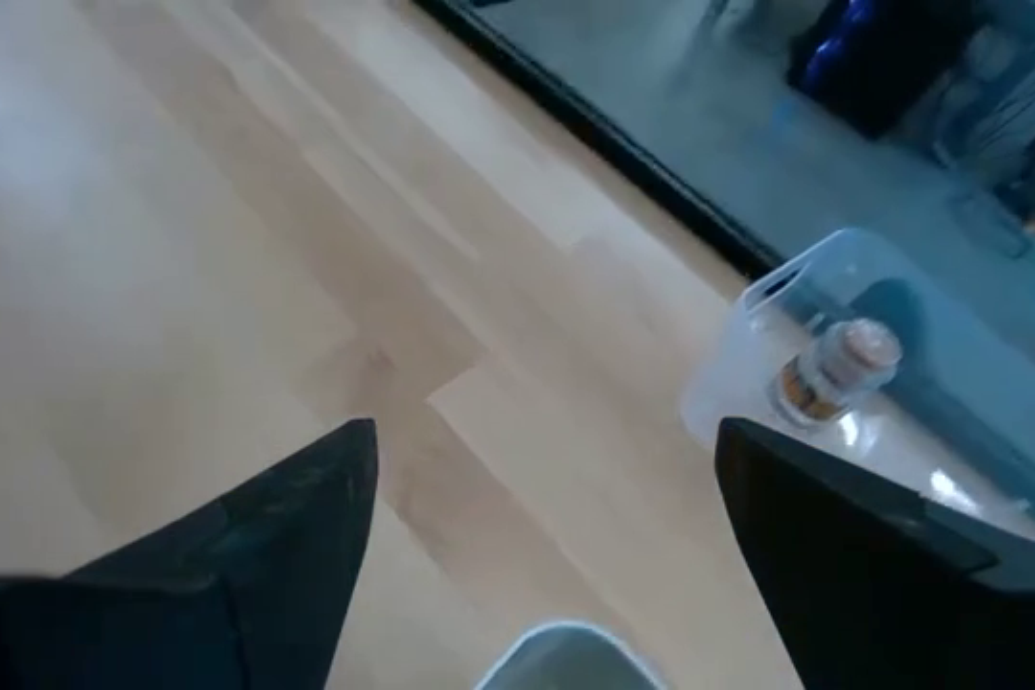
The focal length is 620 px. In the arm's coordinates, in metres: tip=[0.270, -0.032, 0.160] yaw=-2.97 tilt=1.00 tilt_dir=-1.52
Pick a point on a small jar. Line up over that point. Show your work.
Small jar: at (842, 367)
Going straight down, the gripper lands at: (444, 638)
Offset right in the picture: about 0.198 m
Offset up in the picture: about 0.131 m
Picture right, in the arm's axes = (cos(yaw), sin(yaw)) = (cos(-2.97), sin(-2.97)) = (-0.985, -0.171)
Picture up, in the arm's axes = (-sin(yaw), cos(yaw)) = (0.171, -0.985)
Move = offset right * picture right + offset up * picture up = 0.198 * (-0.985, -0.171) + 0.131 * (0.171, -0.985) = (-0.173, -0.163) m
Goal = tip + move = (0.270, -0.032) + (-0.173, -0.163) = (0.097, -0.195) m
Distance to move = sqrt((-0.173)^2 + (-0.163)^2) = 0.238 m
Lined up before moving (within 0.02 m)? 0.238 >= 0.02, so no
